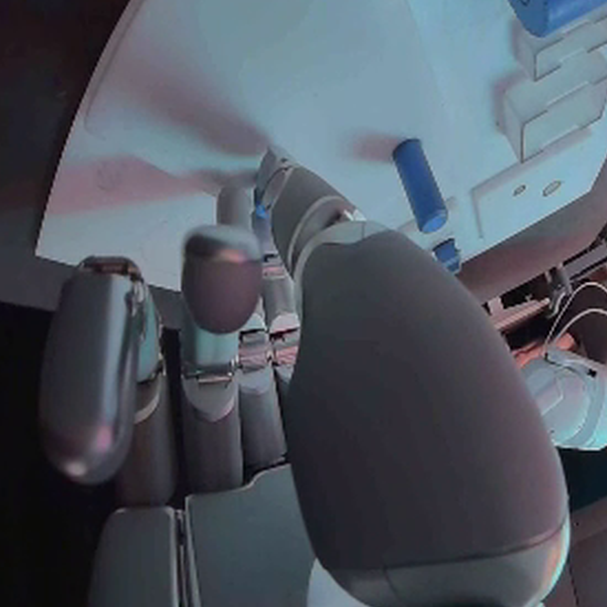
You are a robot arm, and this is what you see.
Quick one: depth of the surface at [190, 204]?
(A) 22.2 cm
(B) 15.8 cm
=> (B)
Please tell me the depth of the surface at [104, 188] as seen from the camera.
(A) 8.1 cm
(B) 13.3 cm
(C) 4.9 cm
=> (B)
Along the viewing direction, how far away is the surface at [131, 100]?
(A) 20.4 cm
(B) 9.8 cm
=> (B)
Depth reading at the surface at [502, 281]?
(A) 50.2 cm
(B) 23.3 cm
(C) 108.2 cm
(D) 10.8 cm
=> (A)
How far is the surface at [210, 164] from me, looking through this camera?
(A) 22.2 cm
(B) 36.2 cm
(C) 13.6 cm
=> (C)
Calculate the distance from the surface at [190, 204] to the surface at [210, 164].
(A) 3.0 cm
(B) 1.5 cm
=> (A)
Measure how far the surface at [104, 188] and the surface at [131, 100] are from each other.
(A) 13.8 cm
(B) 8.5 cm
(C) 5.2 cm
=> (C)
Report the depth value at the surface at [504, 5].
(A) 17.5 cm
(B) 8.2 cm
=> (B)
